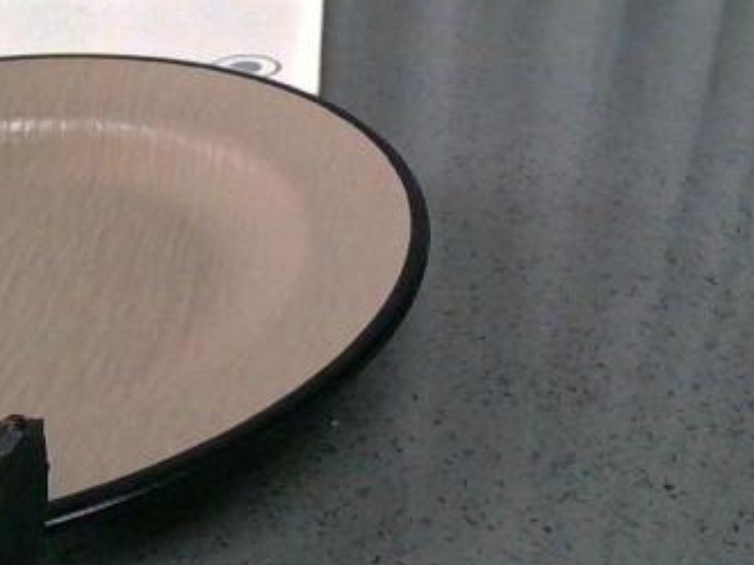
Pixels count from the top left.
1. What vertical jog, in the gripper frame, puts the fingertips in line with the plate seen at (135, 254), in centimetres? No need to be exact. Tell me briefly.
Shift 6 cm down.
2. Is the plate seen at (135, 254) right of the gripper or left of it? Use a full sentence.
To bring the tool in line with the plate seen at (135, 254), nudge it left.
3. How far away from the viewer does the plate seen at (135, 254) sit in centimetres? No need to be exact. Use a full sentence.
From the viewpoint of this photo, the plate seen at (135, 254) is 26 cm away.
